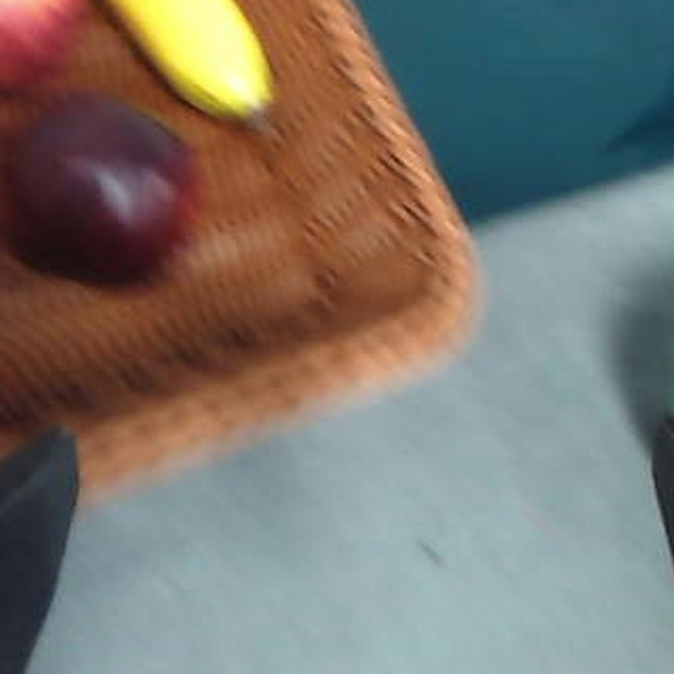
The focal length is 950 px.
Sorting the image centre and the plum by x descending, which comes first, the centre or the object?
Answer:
the centre
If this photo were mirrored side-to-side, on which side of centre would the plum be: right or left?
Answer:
right
